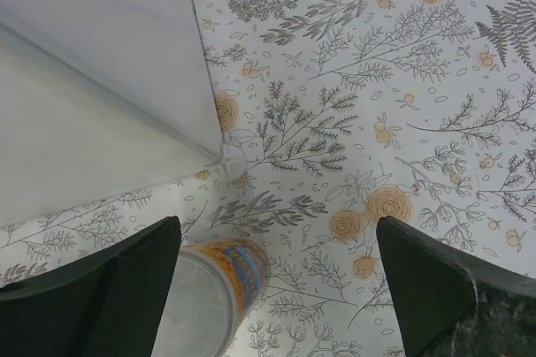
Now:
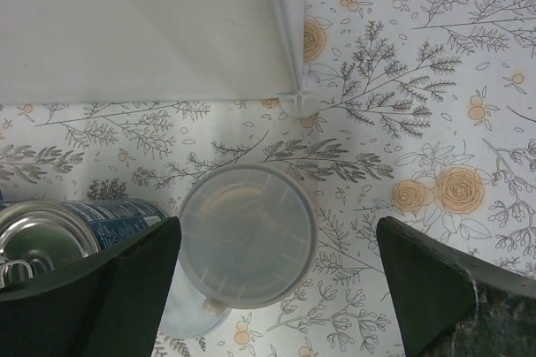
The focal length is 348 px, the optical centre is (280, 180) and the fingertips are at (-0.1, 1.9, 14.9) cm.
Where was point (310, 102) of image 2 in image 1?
[235, 166]
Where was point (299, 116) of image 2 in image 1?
[229, 180]
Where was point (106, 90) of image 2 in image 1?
[52, 204]
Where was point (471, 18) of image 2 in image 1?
[355, 58]
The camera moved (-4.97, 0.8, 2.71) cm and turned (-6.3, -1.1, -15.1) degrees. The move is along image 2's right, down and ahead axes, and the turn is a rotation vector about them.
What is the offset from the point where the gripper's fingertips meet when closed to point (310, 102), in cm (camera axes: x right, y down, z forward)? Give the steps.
Same point in image 1: (235, 166)
Lens distortion: small
Without the rotation = (235, 166) rotated by (6.3, 1.1, 15.1) degrees = (251, 117)
Shift in x = 251 - 310 = -59 px
Pixels from centre = 251 - 280 = -29 px
Depth = (focal length * move right - pixels from centre * move ahead) / shift = (348 * (-4.97) - (-29) * 2.71) / (-59) = (-1729.56 - (-78.59)) / (-59) = -1650.97 / (-59) = 28.0 cm
Right of the camera = (x - centre x) * depth / focal length = (310 - 280) * 28.0 / 348 = 2.4 cm
Down from the camera = (y - centre y) * depth / focal length = (102 - 180) * 28.0 / 348 = -6.3 cm
From the fingertips = (right, down, depth) - fingertips = (2.4, -6.3, 28.0) - (-0.1, 1.9, 14.9) = (2.5, -8.2, 13.1) cm
Between the fingers? no
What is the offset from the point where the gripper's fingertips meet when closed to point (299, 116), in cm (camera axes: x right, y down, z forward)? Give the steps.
Same point in image 1: (229, 180)
Lens distortion: small
Without the rotation = (229, 180) rotated by (6.3, 1.1, 15.1) degrees = (242, 130)
Shift in x = 242 - 299 = -57 px
Pixels from centre = 242 - 280 = -38 px
Depth = (focal length * move right - pixels from centre * move ahead) / shift = (348 * (-4.97) - (-38) * 2.71) / (-57) = (-1729.56 - (-102.98)) / (-57) = -1626.58 / (-57) = 28.5 cm
Right of the camera = (x - centre x) * depth / focal length = (299 - 280) * 28.5 / 348 = 1.6 cm
Down from the camera = (y - centre y) * depth / focal length = (116 - 180) * 28.5 / 348 = -5.2 cm
From the fingertips = (right, down, depth) - fingertips = (1.6, -5.2, 28.5) - (-0.1, 1.9, 14.9) = (1.7, -7.1, 13.6) cm
Between the fingers? no
